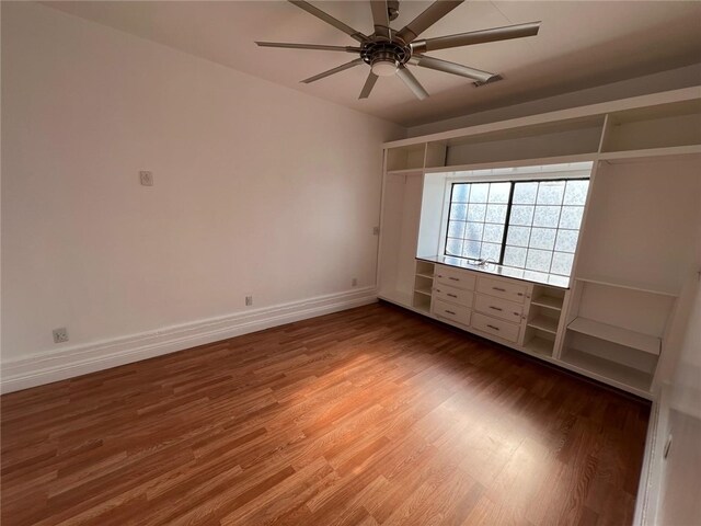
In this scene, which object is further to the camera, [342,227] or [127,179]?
[342,227]

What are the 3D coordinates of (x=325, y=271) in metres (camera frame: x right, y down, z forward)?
(-0.33, 0.11, 3.74)

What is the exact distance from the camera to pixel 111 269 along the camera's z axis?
2.31 metres

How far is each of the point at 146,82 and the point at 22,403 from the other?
2.52 m

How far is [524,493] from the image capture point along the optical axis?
1.47 m

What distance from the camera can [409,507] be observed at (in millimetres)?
1373

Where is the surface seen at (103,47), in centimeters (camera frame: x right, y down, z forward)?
(-181, -158, 204)

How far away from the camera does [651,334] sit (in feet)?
7.75

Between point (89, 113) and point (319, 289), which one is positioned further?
point (319, 289)

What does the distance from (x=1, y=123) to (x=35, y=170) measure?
30 centimetres

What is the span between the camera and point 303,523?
128 cm

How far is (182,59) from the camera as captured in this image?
2350 millimetres

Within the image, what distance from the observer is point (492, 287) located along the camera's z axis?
2.99m

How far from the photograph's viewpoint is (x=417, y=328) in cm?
347

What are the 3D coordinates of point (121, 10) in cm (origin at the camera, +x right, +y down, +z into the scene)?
(-152, -167, 184)

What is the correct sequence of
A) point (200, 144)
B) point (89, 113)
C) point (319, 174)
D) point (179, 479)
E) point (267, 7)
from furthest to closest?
point (319, 174), point (200, 144), point (89, 113), point (267, 7), point (179, 479)

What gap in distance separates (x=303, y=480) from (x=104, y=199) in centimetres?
247

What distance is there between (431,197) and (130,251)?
3332mm

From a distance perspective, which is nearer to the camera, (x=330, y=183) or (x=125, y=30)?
(x=125, y=30)

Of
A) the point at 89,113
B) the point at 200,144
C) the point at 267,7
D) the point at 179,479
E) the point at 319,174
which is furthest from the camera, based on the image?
the point at 319,174

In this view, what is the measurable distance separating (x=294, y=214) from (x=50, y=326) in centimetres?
226

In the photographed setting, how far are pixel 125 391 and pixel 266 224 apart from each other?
1885 mm

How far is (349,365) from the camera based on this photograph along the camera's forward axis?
2.57 meters
